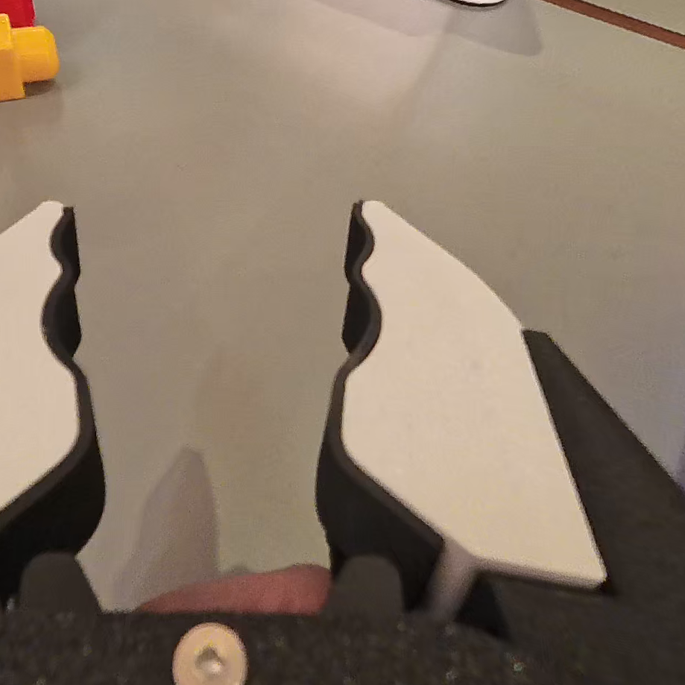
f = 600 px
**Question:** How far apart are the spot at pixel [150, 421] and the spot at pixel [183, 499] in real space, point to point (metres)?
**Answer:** 0.029

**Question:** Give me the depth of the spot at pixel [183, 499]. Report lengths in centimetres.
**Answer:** 20.0

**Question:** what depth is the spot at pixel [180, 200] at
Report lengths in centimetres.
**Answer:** 26.2

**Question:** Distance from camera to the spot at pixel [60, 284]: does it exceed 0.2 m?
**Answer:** No

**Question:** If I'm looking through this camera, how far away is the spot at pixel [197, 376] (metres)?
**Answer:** 0.222

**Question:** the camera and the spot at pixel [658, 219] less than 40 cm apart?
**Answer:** Yes

